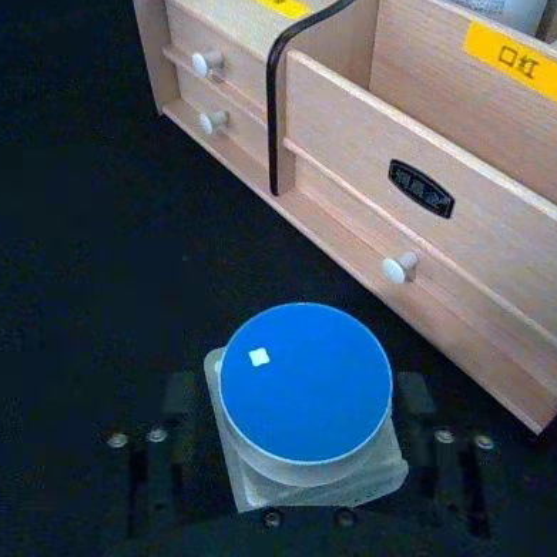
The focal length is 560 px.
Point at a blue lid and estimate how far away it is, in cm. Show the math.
Location: (306, 382)
Edges: (306, 304), (306, 463)
Size in the image = 463 − 304 = 159 px
Physical size ≈ 5.3 cm
Depth = focal length × physical size ÷ size in the image = 560 × 5.3 ÷ 159 = 18.7 cm
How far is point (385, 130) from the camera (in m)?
0.21
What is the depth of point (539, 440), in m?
0.20
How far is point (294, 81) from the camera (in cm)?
24.1
